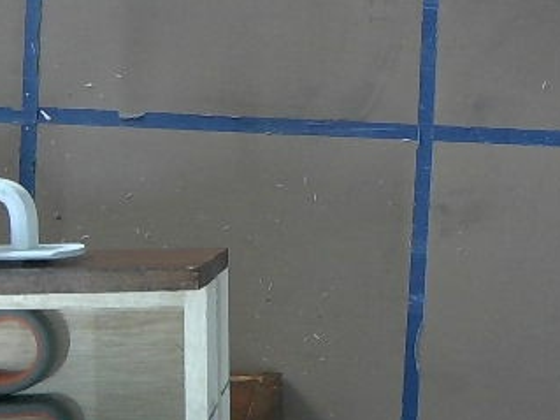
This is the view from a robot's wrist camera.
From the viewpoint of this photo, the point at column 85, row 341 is 353 mm away.
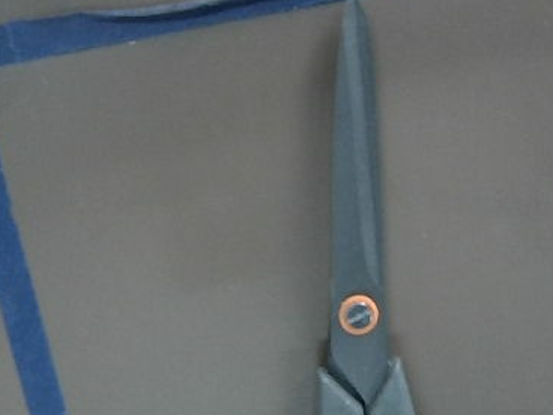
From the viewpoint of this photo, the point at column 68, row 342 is 193 mm away.
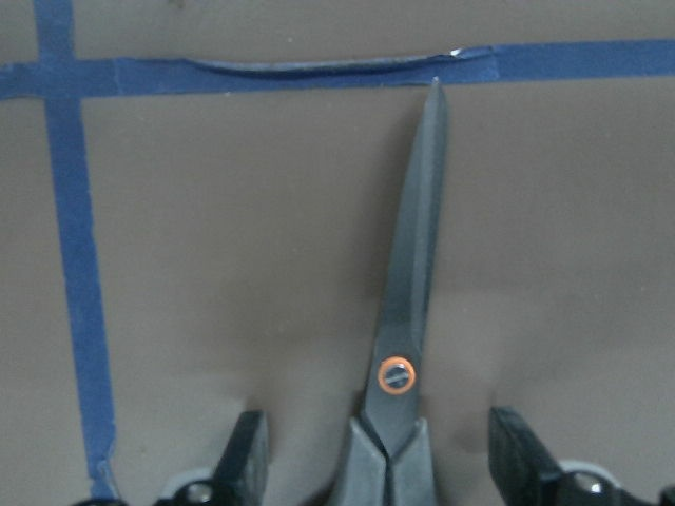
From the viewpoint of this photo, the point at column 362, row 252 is 144 mm away.
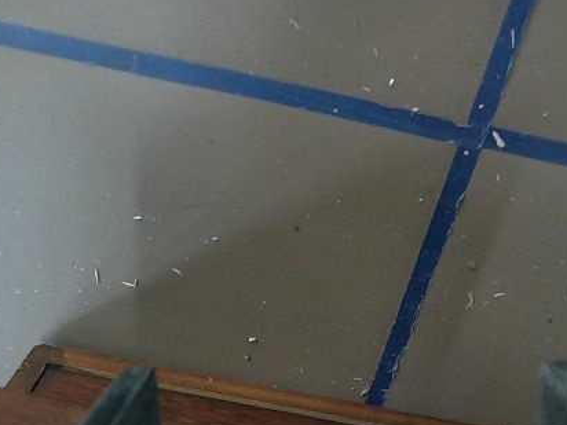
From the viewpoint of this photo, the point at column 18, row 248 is 309 mm away.
